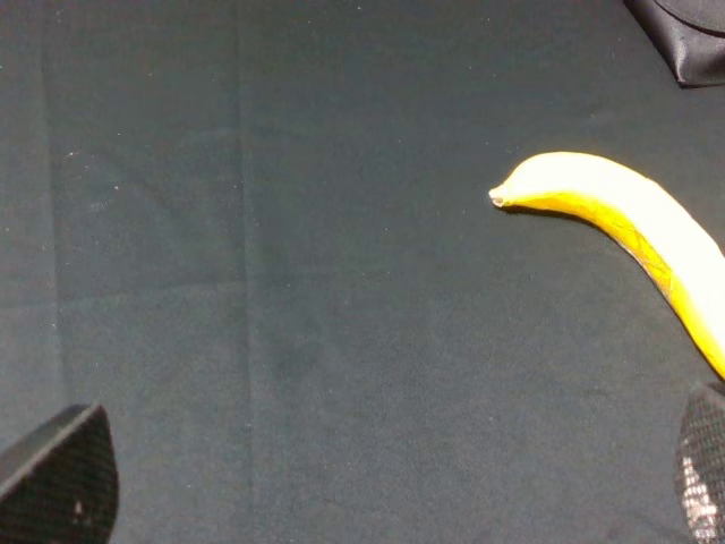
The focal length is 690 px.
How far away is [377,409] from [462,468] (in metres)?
0.051

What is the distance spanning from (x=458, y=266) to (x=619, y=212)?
95 millimetres

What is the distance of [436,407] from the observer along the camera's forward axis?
360mm

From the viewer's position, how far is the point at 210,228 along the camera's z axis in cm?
41.2

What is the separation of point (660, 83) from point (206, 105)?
31.2 centimetres

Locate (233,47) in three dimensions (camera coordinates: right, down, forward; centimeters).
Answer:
(-9.0, -15.6, 48.9)

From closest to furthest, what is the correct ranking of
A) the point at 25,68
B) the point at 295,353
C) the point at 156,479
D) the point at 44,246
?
the point at 156,479
the point at 295,353
the point at 44,246
the point at 25,68

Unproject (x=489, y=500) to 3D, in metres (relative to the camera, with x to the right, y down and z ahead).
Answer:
(0.062, 0.113, 0.338)

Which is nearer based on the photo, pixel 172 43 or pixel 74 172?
pixel 74 172

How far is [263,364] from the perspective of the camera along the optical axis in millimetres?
370

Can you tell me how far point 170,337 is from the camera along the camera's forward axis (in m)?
0.376

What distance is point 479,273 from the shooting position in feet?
1.316

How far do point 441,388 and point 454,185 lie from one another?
5.31 inches

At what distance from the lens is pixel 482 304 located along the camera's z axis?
39.1 centimetres

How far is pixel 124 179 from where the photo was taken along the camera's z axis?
0.428 m

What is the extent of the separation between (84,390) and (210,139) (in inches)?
6.92

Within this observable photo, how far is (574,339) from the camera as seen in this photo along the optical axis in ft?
1.253

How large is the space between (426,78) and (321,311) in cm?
19.3

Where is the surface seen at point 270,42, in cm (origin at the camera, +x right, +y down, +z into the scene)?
(-6.5, -16.0, 49.2)

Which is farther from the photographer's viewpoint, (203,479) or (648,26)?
(648,26)

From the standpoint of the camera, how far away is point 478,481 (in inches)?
13.47

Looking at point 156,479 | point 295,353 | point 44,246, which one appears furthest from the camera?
point 44,246

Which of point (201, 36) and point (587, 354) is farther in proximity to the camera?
point (201, 36)
